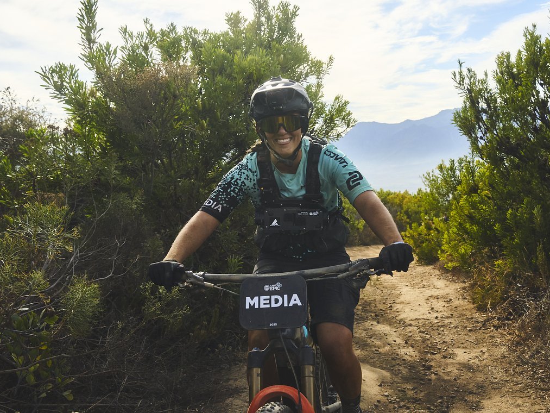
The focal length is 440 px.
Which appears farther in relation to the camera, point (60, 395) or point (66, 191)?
point (66, 191)

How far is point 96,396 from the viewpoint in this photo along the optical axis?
341 cm

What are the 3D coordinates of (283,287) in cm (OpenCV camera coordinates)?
(4, 41, 219)

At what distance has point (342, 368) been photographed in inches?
101

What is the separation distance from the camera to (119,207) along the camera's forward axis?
423 cm

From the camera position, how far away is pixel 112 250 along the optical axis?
13.1ft

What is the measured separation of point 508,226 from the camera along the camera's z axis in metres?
5.72

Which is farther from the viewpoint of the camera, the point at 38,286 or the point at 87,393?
the point at 87,393

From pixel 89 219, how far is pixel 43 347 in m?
1.92

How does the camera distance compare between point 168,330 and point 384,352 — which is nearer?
point 168,330

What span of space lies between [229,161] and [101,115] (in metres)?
1.49

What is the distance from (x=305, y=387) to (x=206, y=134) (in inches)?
137

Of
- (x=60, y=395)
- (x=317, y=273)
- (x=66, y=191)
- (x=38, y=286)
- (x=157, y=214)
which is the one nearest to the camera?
(x=317, y=273)

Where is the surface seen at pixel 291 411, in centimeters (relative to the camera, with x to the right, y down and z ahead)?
(8, 95, 205)

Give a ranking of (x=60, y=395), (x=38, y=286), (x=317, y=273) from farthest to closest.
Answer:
(x=60, y=395)
(x=38, y=286)
(x=317, y=273)

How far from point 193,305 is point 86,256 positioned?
1.27 meters

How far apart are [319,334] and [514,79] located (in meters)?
5.21

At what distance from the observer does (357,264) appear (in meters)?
2.13

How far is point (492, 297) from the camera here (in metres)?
5.69

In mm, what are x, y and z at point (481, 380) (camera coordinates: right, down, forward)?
(2048, 1722, 4295)

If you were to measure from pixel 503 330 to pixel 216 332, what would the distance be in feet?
11.2

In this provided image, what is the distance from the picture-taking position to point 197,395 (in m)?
3.92

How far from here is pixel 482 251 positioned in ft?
21.1
